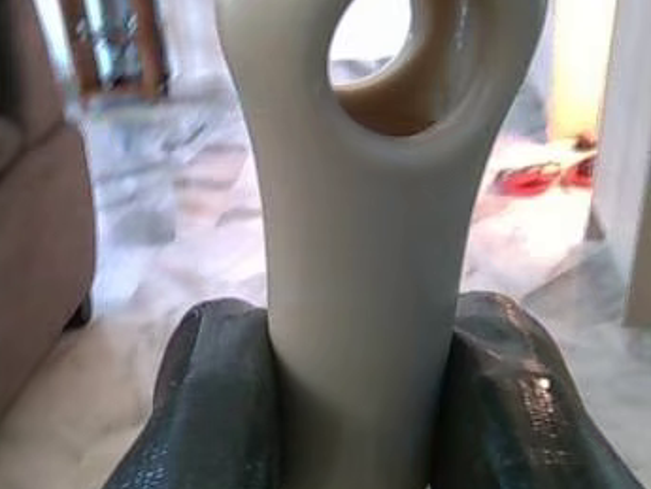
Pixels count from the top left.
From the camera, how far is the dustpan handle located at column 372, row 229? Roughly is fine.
7 centimetres

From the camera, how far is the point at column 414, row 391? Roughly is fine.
8 centimetres

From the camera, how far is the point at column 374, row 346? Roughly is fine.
8 centimetres

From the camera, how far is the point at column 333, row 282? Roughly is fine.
7 centimetres

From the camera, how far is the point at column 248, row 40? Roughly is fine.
7 centimetres

